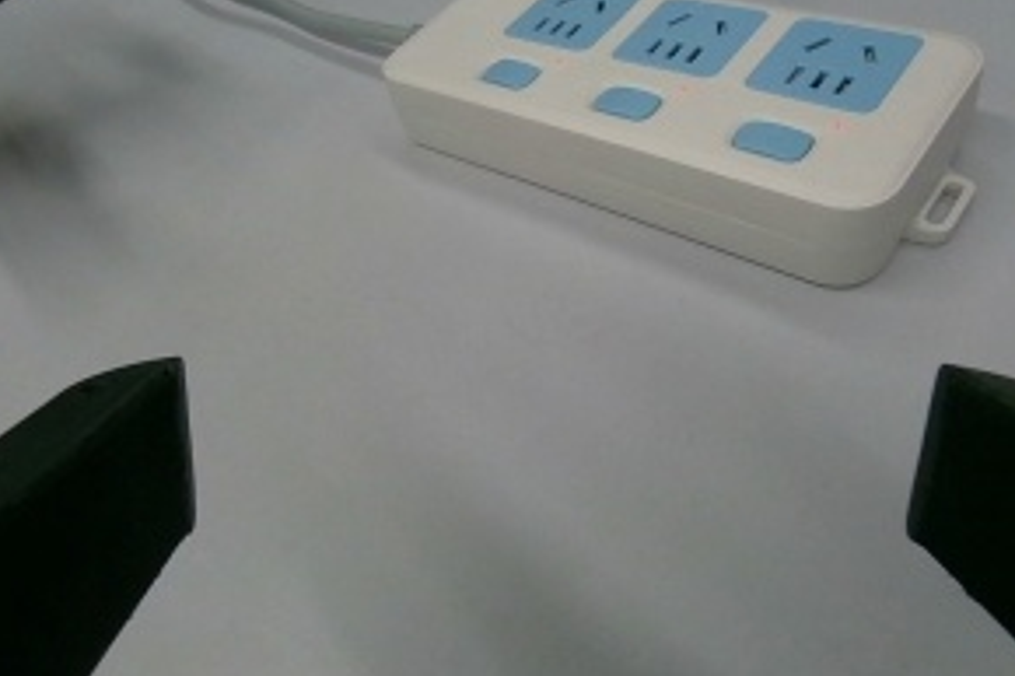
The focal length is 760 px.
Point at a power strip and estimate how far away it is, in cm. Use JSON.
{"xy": [691, 103], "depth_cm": 20.3}
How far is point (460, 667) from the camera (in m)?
0.16
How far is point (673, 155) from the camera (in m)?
0.19
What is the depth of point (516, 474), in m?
0.18
